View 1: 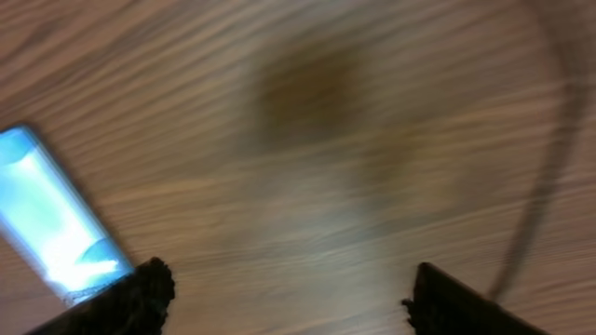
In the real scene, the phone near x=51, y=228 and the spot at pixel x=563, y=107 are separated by 38 cm, point to point.
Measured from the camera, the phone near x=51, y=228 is 24 cm away.
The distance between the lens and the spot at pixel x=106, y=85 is 20 cm.
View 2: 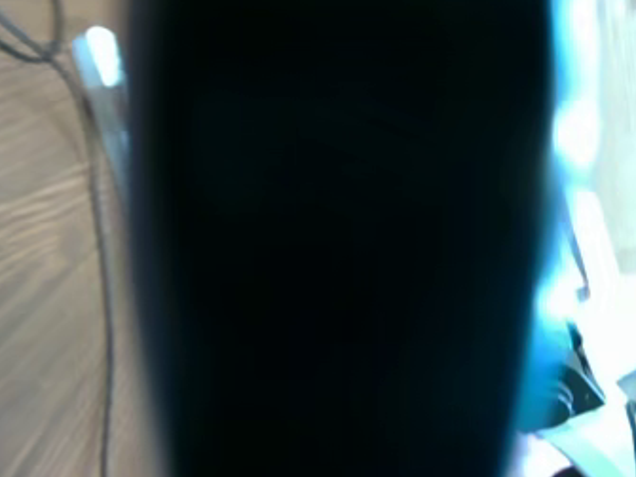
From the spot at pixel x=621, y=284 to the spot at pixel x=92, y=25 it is 91 cm.
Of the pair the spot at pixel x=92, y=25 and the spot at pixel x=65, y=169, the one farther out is the spot at pixel x=92, y=25.
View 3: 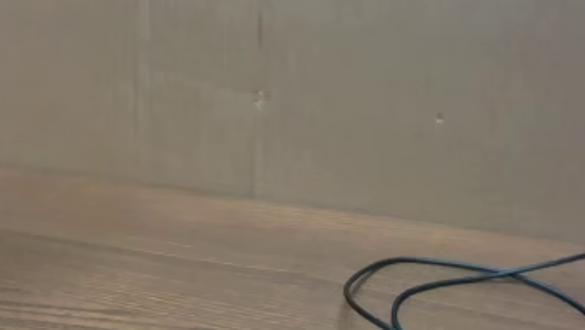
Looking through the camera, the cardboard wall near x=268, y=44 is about 60 cm away.
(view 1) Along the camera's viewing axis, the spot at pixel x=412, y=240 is 23 cm out.
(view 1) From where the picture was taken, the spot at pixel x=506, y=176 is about 21 cm away.
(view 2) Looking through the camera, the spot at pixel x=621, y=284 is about 105 cm away.
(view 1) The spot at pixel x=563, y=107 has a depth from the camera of 19 cm.
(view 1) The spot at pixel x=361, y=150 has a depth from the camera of 21 cm.
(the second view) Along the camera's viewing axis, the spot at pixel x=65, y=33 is 59 cm out.
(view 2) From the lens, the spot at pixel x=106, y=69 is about 61 cm away.
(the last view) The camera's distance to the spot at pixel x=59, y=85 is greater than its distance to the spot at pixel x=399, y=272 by 16 cm.
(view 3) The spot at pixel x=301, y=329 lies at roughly 42 cm from the camera.
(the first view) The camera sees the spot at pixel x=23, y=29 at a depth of 19 cm.
